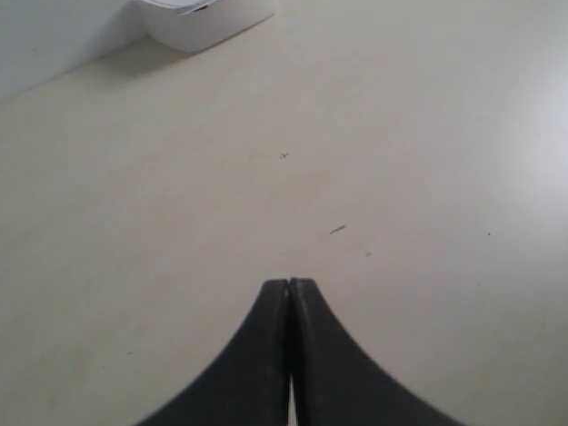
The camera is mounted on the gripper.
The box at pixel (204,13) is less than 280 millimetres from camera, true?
No
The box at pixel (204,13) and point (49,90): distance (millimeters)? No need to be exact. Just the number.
225
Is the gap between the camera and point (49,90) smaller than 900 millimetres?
Yes
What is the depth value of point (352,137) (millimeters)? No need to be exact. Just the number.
415
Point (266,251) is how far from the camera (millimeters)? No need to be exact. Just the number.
332
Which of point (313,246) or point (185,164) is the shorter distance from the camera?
point (313,246)
